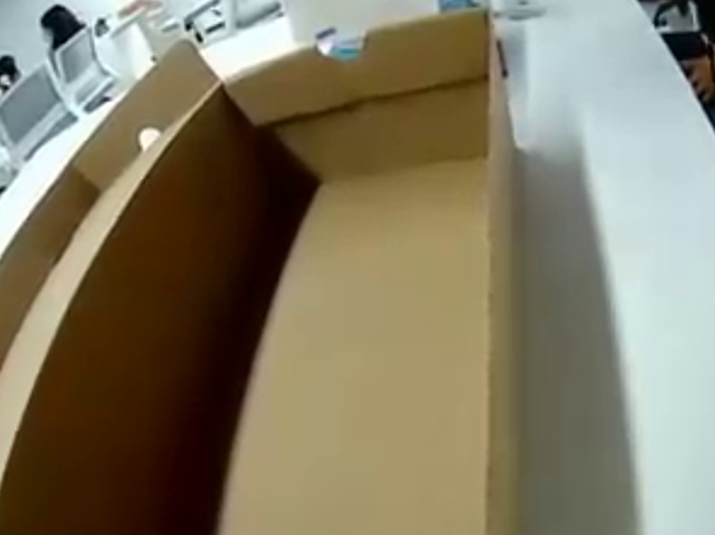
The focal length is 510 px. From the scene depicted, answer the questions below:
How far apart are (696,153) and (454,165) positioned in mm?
138

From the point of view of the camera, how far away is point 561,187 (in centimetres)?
25.0

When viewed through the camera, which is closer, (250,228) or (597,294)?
(597,294)

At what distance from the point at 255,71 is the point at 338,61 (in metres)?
0.05

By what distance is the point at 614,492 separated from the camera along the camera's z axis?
14.0 centimetres

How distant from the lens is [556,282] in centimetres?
20.9

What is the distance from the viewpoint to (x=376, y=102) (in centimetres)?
27.5

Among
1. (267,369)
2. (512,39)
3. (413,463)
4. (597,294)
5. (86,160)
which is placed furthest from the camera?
(512,39)

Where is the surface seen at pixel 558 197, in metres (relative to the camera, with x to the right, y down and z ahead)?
(0.100, -0.039, 0.245)

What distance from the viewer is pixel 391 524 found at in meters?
0.16

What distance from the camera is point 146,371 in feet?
0.66

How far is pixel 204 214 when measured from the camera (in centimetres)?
25.4

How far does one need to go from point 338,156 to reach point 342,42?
0.07 metres

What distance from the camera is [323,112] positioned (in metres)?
0.28

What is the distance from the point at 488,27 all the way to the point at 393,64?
52 mm

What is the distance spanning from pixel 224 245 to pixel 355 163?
0.09 m

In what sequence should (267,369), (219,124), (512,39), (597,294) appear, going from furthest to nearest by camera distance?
1. (512,39)
2. (219,124)
3. (267,369)
4. (597,294)

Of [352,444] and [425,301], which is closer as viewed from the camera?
[352,444]

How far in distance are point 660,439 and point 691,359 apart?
0.04 metres

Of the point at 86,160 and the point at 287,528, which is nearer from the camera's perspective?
the point at 287,528

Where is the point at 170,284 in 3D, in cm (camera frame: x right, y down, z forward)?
(-8.7, 0.4, 22.5)

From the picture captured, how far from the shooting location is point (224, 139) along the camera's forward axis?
0.904 feet

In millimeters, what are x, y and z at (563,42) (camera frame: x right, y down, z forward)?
(154, -196, 373)
